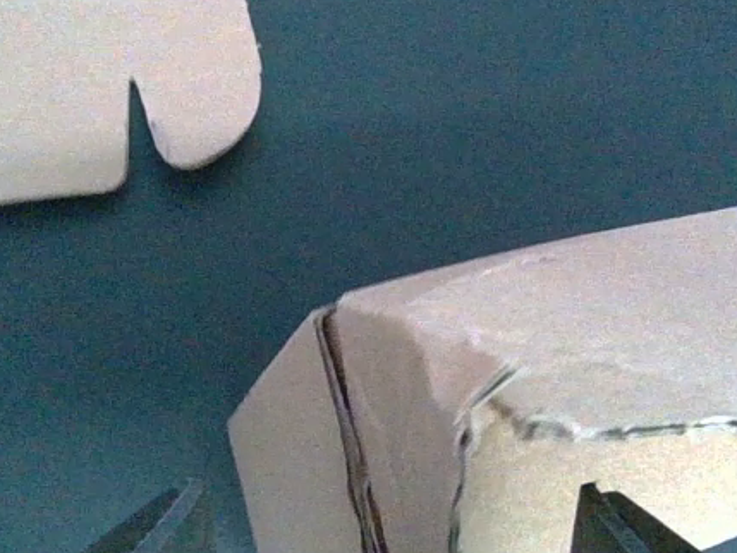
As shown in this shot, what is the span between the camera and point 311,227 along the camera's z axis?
0.316 metres

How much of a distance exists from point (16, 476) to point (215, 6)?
0.229 metres

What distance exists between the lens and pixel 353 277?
314mm

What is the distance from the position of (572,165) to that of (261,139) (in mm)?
170

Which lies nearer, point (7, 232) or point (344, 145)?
point (7, 232)

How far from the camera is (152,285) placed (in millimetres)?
288

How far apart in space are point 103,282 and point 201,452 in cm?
8.1

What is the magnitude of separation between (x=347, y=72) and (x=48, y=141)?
14.6cm

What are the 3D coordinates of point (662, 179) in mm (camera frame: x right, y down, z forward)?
(171, -56, 386)

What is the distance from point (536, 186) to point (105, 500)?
254 millimetres

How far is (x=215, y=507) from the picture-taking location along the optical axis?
0.877 feet

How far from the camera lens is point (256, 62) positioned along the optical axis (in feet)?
1.077

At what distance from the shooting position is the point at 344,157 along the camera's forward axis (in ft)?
1.090

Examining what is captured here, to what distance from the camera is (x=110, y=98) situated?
0.991ft

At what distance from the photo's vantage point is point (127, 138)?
299 millimetres

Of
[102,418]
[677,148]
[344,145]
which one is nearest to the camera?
[102,418]

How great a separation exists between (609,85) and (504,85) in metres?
0.071

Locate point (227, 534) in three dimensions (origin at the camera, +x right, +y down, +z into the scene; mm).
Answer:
(-56, 103, 266)

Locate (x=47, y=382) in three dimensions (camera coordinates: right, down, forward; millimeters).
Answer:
(-125, 41, 265)

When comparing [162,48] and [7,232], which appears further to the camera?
[162,48]

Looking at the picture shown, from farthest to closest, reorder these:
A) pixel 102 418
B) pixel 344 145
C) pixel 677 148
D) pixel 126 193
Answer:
pixel 677 148
pixel 344 145
pixel 126 193
pixel 102 418

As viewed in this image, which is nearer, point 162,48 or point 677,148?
point 162,48

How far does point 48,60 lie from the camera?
11.82 inches
